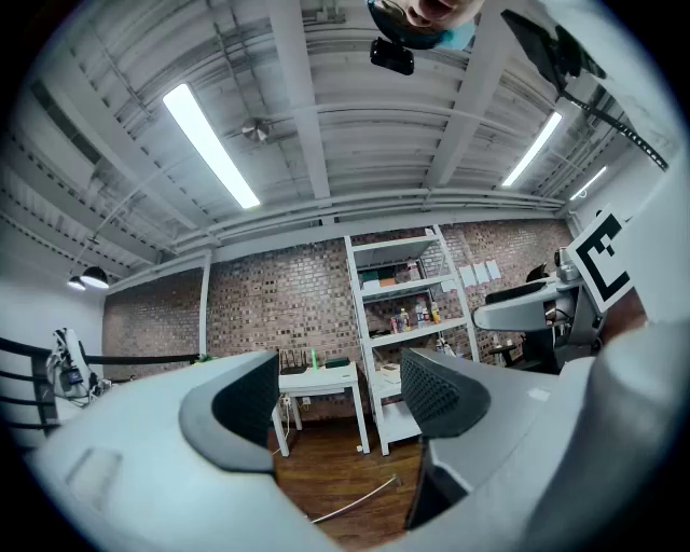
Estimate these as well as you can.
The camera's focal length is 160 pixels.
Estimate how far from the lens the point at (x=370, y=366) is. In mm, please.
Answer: Around 1138 millimetres.
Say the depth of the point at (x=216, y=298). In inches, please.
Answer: Around 76.8 inches.
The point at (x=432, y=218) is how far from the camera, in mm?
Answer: Around 2296 millimetres.
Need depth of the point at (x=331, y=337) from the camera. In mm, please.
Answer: Around 1798 millimetres.
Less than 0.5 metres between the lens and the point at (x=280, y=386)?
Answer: No.
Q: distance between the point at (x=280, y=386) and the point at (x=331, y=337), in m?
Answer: Around 0.790 metres.
